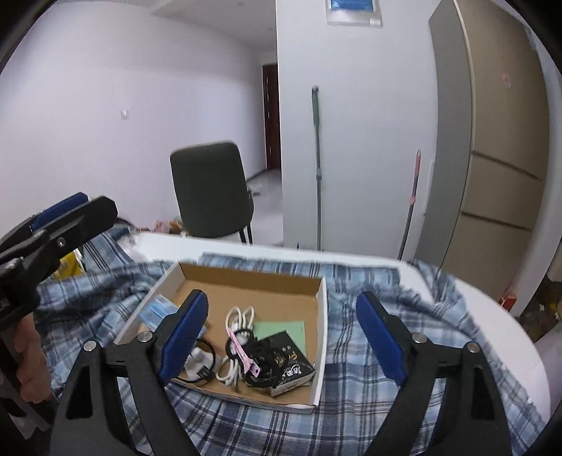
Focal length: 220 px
Give a pixel on a blue plaid cloth, and its distance along the optical axis in mm. <386, 281>, 334 mm
Figure out whether the spot at <184, 294> or the spot at <126, 112> is nearer the camera. spot at <184, 294>
